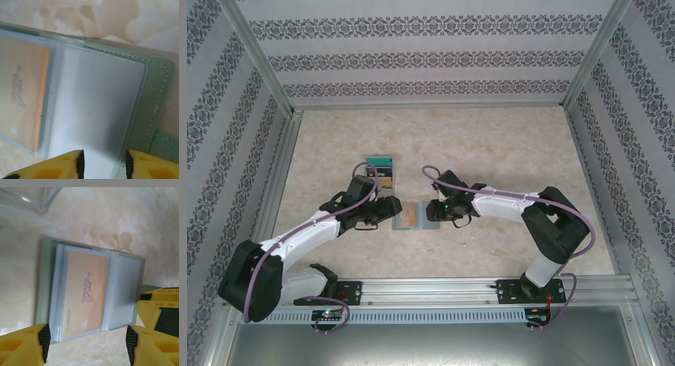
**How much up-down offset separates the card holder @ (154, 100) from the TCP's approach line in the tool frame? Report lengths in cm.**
up 3.2

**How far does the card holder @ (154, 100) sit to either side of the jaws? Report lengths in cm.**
right 2.8

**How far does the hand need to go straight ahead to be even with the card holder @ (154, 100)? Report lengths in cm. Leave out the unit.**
1.1

